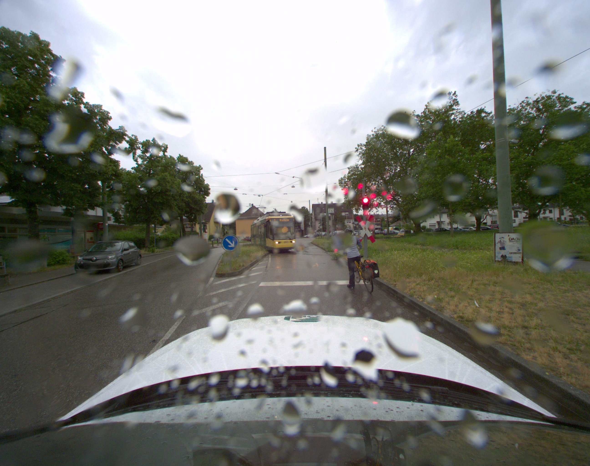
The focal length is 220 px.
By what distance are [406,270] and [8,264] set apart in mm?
19736

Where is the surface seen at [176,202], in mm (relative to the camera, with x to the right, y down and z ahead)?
(-14323, -3354, 25831)

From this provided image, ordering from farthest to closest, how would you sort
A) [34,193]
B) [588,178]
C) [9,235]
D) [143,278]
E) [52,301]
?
[588,178]
[9,235]
[34,193]
[143,278]
[52,301]

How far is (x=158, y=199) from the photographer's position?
21.1 m

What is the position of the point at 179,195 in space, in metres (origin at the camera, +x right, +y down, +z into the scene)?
(-14.71, -4.44, 27.05)

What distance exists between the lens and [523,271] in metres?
6.00

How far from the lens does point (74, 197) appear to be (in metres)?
13.9

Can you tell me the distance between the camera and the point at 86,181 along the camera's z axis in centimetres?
1529

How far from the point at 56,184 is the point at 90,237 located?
41.8 feet

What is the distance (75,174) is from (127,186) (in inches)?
245

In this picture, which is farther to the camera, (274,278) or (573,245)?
(573,245)

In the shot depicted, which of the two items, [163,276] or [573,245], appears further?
[573,245]

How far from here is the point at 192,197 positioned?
28.1 metres

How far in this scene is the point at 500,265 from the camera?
255 inches

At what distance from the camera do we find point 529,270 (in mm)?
5608

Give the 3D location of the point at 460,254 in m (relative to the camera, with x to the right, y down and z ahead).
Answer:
(5.85, 0.81, 8.02)

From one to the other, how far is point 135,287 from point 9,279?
536 centimetres

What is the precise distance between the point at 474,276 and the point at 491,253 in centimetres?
225

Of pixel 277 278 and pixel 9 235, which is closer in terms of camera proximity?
pixel 277 278

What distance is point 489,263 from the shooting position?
6853 millimetres

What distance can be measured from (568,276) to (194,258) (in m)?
11.0

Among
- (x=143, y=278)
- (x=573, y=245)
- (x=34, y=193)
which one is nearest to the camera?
(x=143, y=278)

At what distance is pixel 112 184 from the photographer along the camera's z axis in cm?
2031
